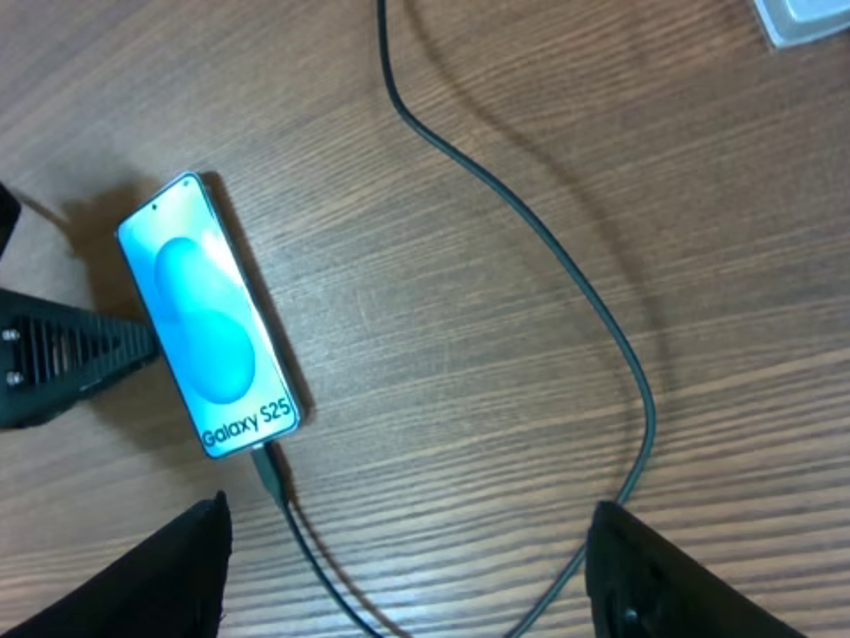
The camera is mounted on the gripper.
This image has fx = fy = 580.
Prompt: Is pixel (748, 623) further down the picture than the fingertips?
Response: Yes.

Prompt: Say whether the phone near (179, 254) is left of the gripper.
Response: Yes

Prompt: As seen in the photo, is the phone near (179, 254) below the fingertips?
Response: No.

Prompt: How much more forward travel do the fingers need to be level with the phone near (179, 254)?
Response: About 22.1 cm, forward only.

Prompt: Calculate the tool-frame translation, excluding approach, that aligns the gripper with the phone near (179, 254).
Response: Move 12.4 cm to the left and 2.6 cm down.

